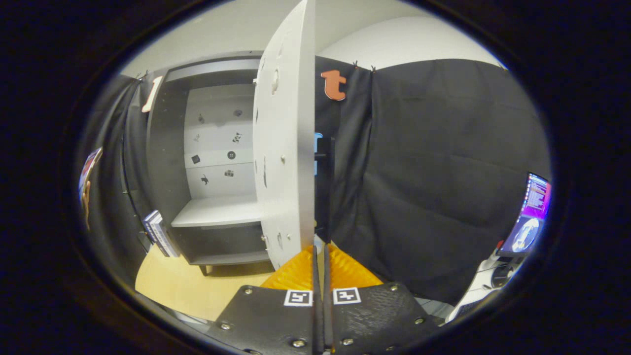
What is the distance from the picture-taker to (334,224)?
48.17 inches

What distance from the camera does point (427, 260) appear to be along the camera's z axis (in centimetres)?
65.2

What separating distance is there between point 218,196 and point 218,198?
2.4 centimetres

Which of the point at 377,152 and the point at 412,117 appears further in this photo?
the point at 377,152

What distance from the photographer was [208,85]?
1.529 ft

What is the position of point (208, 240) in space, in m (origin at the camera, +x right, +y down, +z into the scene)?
(-0.535, 0.315, 0.602)

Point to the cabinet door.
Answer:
(286, 148)

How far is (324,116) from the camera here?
95.9cm

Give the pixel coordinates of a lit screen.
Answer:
(530, 214)

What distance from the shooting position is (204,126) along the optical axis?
55.9 cm

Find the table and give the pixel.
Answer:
(182, 286)

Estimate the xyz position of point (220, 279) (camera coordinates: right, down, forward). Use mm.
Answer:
(-428, 476, 479)

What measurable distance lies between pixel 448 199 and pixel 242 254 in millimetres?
970

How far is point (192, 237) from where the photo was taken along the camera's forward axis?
532mm

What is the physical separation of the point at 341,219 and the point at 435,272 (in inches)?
32.87

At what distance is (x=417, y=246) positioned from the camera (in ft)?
2.379

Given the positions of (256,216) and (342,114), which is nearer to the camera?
(256,216)

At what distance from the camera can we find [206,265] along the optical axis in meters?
0.443

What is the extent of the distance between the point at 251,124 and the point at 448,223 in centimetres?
108.8

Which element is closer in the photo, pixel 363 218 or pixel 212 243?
pixel 212 243
